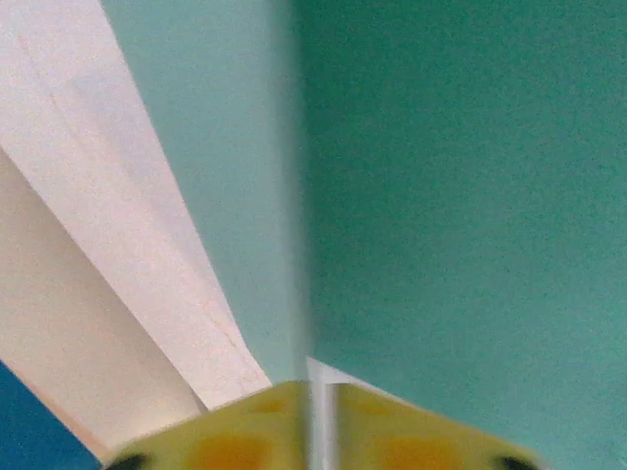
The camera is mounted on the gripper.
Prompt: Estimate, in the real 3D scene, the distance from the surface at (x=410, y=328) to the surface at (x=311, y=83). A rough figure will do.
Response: The distance is about 133 millimetres.

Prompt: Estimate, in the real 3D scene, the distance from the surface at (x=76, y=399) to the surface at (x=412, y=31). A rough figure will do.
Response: The distance is about 594 millimetres.

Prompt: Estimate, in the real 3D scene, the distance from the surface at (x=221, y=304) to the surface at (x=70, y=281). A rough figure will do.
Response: The distance is about 290 millimetres.

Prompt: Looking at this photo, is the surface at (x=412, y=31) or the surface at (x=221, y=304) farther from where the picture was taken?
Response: The surface at (x=221, y=304) is further away.

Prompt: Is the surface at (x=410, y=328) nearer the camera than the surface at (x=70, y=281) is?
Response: Yes

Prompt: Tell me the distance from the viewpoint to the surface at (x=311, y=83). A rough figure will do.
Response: The camera is 191 millimetres from the surface at (x=311, y=83).

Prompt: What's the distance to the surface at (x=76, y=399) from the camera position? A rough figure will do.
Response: The depth is 575 millimetres.

